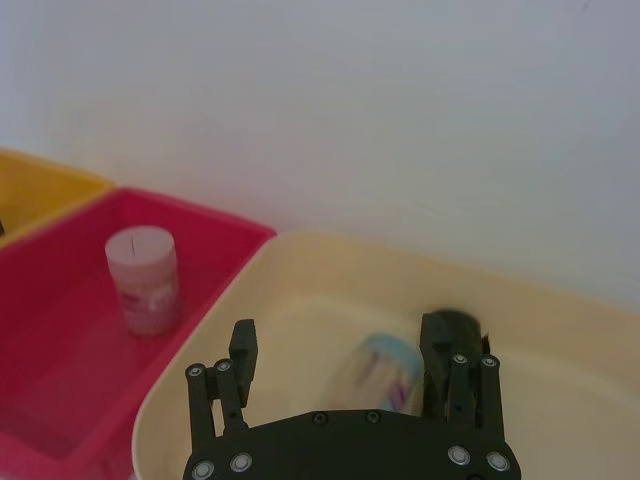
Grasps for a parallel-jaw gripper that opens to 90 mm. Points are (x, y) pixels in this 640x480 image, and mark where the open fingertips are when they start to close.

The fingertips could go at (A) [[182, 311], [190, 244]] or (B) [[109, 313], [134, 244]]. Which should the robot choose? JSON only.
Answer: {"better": "B", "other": "slips"}

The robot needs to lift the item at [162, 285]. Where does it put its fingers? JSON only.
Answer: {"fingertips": [[96, 282], [190, 267]]}

